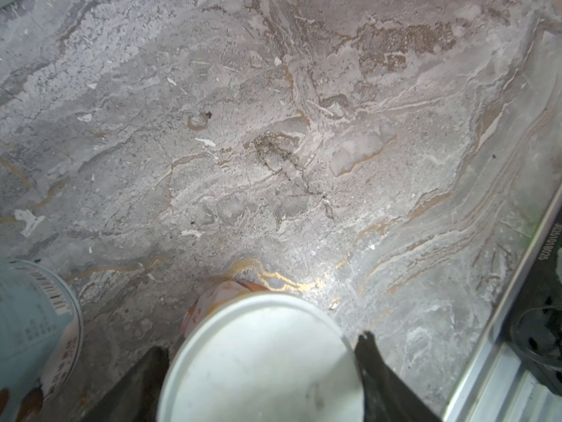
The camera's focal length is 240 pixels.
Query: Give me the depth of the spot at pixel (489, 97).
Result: 25.5 cm
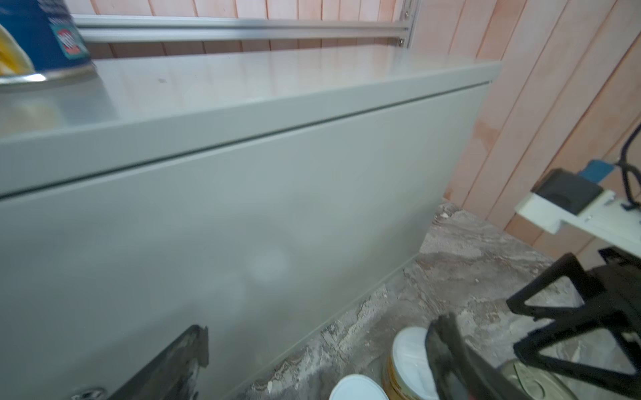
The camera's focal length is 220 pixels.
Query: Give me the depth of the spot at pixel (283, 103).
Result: 14.7 cm
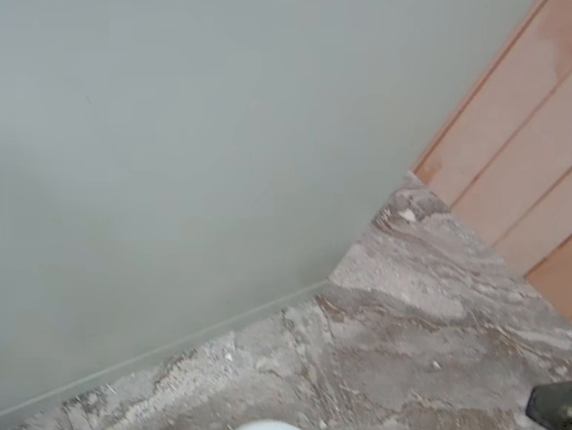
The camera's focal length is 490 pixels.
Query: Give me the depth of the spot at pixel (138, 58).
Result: 17.7 cm
